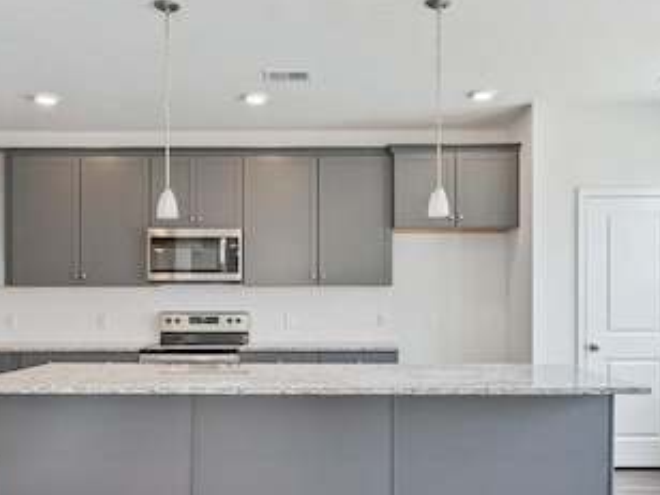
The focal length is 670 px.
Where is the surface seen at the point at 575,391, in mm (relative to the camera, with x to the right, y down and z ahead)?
(1013, 599, 2724)

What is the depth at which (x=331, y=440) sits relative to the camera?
2958mm

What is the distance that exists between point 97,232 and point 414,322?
8.71 feet

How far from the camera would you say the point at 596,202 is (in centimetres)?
484

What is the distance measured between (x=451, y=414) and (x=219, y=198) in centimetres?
298

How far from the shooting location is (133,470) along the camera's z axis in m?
2.94

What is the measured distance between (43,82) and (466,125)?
3091 millimetres

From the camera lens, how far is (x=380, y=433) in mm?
2960

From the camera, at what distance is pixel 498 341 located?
5.46 m

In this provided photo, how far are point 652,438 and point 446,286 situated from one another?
6.22 feet

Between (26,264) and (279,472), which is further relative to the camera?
(26,264)

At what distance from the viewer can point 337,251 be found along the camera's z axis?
209 inches

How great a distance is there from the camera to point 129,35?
11.9ft

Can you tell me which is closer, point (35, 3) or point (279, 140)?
point (35, 3)

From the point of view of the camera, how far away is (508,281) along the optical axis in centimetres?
543

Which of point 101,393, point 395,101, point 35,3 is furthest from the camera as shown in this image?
point 395,101

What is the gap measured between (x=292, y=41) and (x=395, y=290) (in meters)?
2.44

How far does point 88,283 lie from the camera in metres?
5.30

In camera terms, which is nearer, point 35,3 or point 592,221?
point 35,3

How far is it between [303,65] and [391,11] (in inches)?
33.8

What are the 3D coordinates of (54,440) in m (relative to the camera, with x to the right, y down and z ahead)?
(-1.25, 0.88, 2.95)

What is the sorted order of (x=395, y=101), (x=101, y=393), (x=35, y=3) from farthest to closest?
1. (x=395, y=101)
2. (x=35, y=3)
3. (x=101, y=393)

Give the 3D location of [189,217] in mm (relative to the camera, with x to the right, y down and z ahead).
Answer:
(-1106, -222, 5288)
